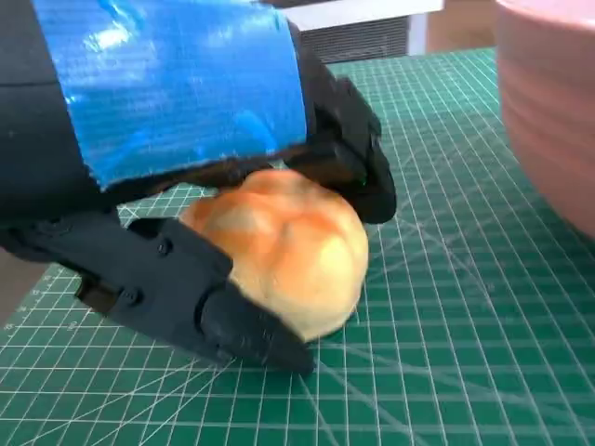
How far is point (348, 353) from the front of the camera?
0.132 meters

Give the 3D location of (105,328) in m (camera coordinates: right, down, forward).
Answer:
(-0.082, 0.045, 0.156)

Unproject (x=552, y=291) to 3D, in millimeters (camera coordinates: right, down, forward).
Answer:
(99, 25, 139)

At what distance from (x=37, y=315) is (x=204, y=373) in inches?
3.65

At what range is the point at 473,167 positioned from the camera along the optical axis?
0.675 ft

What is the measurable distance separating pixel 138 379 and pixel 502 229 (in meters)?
0.166

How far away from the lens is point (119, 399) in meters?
0.130

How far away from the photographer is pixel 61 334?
0.156 metres

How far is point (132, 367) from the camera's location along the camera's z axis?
0.458 feet

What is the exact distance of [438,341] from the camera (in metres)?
0.130

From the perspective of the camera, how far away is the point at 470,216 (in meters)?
0.175

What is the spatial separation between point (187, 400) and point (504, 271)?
132mm

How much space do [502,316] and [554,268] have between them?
0.036 m

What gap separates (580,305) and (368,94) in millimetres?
232

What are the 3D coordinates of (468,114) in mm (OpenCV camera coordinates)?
(122, -79, 258)

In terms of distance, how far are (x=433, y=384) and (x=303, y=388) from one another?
43mm

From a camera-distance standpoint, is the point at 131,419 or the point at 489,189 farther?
the point at 489,189

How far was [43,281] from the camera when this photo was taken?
0.185m

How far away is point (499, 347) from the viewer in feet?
0.410

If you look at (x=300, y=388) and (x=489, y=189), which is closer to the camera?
(x=300, y=388)
